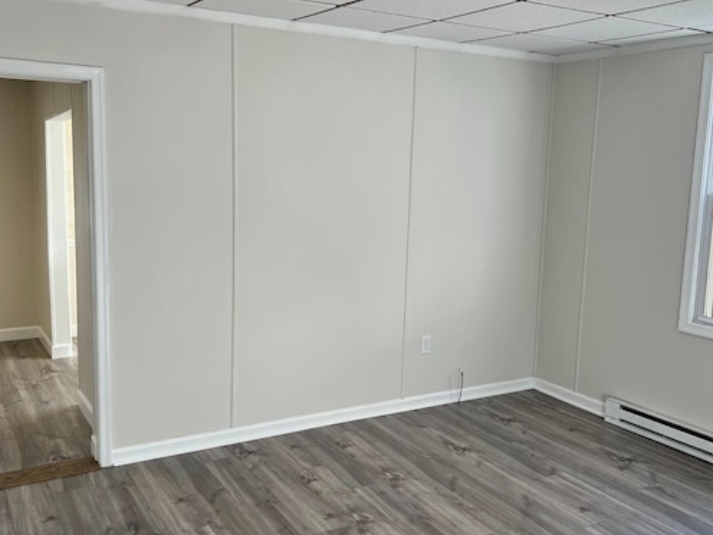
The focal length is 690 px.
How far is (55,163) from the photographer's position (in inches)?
219

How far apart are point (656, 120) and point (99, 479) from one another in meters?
3.85

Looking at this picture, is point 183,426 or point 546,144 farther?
point 546,144

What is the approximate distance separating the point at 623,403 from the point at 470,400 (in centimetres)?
101

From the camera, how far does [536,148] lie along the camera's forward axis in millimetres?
5016

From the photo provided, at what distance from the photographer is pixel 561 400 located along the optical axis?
5.07 meters

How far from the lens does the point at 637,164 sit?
175 inches

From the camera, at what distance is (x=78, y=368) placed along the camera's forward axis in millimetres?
4941

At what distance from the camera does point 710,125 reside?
4.06 metres

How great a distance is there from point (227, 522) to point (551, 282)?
298 cm

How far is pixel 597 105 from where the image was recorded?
4684 mm

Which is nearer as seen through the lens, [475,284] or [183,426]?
[183,426]

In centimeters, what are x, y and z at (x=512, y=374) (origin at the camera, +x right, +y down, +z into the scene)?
(116, 80, 521)

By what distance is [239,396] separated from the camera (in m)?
4.06

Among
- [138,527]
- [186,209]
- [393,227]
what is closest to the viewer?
[138,527]

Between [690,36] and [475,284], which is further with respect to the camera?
[475,284]

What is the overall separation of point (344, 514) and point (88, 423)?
74.6 inches

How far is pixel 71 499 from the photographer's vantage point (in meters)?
3.33

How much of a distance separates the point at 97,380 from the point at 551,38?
129 inches

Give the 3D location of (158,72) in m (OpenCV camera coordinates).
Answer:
(-1.03, -1.02, 3.56)

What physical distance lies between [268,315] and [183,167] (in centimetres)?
101

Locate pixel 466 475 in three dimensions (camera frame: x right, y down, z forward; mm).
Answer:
(600, 1136, 3813)

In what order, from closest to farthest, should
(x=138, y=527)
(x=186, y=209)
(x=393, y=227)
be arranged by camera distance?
(x=138, y=527)
(x=186, y=209)
(x=393, y=227)
